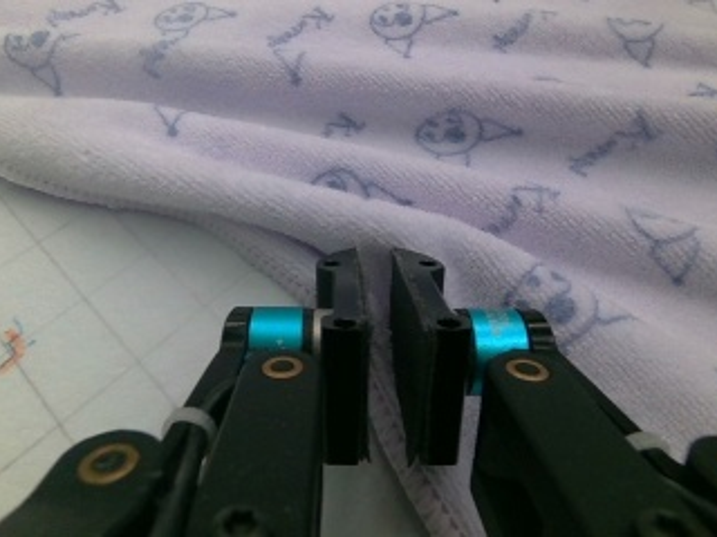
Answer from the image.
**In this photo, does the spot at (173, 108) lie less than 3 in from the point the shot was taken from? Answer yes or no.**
no

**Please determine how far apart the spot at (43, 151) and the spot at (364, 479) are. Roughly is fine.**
Somewhere around 4 in.

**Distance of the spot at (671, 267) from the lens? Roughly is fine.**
4 in.

